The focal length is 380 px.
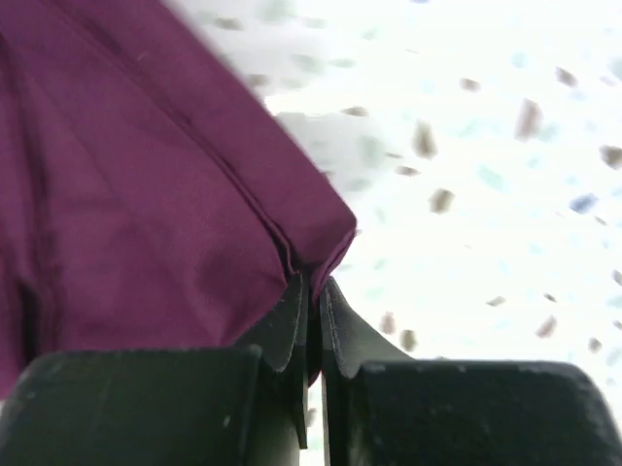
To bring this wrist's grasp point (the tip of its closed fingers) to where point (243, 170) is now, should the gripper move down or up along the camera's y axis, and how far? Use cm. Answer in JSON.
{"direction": "up", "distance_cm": 5.0}

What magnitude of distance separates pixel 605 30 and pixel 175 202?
0.29m

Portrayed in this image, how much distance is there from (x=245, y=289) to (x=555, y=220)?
0.783 ft

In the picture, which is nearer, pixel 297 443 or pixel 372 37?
pixel 297 443

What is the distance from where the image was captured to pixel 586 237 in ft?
0.96

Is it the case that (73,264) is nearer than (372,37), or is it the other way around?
(73,264)

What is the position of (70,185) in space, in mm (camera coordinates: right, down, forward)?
(-124, -27, 189)

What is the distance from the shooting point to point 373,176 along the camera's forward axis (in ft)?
0.86

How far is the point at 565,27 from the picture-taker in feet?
0.81

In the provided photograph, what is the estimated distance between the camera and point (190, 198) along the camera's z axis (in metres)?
0.18

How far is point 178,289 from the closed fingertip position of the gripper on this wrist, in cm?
8.5

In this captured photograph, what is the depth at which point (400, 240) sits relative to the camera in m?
0.28

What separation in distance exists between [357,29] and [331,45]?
0.02 meters

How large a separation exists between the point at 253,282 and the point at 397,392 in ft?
0.51

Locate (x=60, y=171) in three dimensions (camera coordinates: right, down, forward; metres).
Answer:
(-0.128, -0.034, 0.188)

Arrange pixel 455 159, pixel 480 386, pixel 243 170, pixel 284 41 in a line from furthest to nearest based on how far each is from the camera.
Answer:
1. pixel 455 159
2. pixel 284 41
3. pixel 243 170
4. pixel 480 386

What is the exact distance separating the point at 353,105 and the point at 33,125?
17.5 centimetres

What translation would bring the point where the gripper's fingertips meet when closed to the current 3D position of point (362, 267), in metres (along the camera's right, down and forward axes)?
(0.033, 0.003, 0.129)

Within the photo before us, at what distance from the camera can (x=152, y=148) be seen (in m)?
0.18

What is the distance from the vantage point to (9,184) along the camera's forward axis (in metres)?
0.18

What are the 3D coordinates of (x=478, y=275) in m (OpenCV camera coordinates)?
(0.122, 0.028, 0.290)

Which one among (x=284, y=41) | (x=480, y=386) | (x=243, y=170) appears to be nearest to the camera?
(x=480, y=386)

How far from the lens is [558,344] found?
1.038 ft

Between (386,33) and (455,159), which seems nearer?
(386,33)

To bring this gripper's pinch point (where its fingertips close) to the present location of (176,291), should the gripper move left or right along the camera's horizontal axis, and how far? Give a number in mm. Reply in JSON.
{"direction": "left", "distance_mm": 72}

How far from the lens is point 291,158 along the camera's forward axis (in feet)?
0.60

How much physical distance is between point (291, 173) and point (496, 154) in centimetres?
16.4
